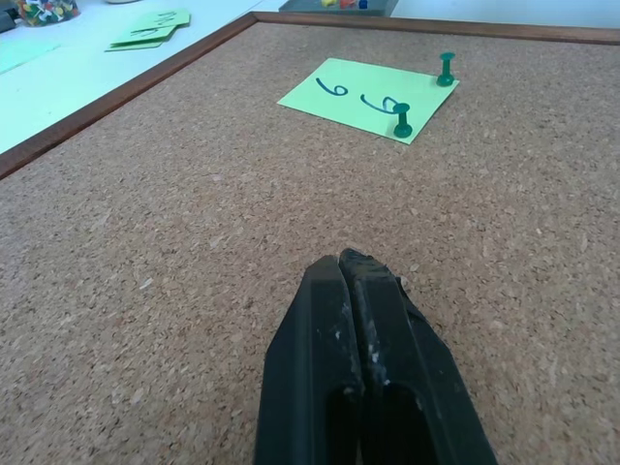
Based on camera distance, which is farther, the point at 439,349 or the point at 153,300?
the point at 153,300

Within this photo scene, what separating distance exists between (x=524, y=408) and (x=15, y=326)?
14.1 cm

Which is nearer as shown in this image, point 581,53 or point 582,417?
point 582,417

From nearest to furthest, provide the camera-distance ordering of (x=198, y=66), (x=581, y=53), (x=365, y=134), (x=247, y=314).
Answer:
(x=247, y=314) → (x=365, y=134) → (x=581, y=53) → (x=198, y=66)

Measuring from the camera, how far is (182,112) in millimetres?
200

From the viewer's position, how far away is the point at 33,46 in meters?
0.362

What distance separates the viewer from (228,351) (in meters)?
0.102

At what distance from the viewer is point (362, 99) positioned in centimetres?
18.7

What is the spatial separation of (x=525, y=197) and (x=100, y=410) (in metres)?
0.142

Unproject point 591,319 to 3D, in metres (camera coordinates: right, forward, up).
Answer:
(0.072, 0.096, -0.021)

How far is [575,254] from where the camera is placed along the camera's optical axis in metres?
0.110

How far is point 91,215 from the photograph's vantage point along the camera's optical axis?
0.485 ft

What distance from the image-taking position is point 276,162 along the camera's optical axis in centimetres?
15.8

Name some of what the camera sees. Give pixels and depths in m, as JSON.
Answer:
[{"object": "green note", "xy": [364, 96], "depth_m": 0.190}]

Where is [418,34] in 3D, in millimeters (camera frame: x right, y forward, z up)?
(69, 240, 129)

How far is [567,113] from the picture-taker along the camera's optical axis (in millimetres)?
160

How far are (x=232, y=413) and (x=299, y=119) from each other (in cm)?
13.4

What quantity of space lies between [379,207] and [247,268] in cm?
5.0
